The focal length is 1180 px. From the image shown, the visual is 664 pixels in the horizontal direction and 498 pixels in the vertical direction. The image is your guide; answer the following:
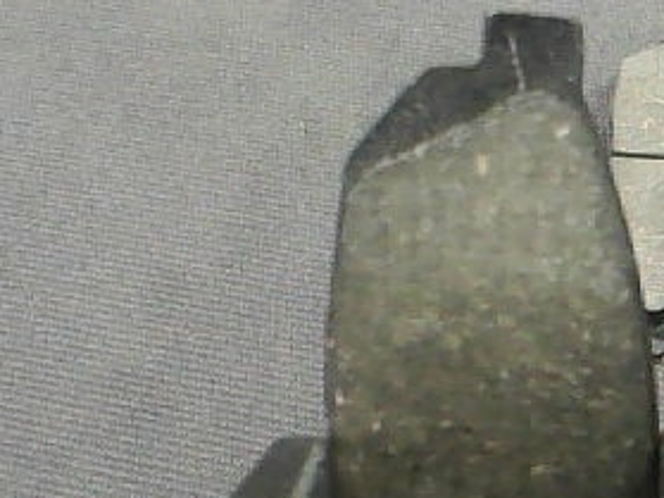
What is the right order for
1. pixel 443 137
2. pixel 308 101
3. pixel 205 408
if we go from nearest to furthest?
pixel 443 137 < pixel 205 408 < pixel 308 101

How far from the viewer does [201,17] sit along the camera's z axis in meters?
0.42

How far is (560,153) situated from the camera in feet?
0.37

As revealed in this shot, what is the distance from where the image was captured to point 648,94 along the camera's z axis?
1.138 ft

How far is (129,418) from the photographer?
1.099 feet

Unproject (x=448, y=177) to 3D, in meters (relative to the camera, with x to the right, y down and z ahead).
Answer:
(0.011, -0.007, 0.115)

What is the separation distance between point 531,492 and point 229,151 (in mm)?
276

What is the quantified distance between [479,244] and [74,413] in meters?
0.24

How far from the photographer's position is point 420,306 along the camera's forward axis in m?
0.12

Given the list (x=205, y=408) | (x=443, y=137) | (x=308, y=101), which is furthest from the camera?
(x=308, y=101)

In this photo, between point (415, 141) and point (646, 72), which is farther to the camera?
point (646, 72)

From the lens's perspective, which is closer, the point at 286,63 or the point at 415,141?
the point at 415,141

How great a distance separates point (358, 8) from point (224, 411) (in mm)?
153

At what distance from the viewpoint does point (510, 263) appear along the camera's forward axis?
11.4cm

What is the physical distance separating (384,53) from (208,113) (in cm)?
6.1

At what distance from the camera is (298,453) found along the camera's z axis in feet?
0.38

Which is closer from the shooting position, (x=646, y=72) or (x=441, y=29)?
(x=646, y=72)

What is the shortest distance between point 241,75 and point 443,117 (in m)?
0.29

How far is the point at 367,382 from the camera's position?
11.7cm

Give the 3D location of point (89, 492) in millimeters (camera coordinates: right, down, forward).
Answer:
(-63, 64, 325)

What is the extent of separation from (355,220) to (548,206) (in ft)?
0.06

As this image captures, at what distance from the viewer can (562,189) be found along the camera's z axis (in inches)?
4.47

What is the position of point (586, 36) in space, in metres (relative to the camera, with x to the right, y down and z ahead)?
(0.084, -0.070, 0.381)
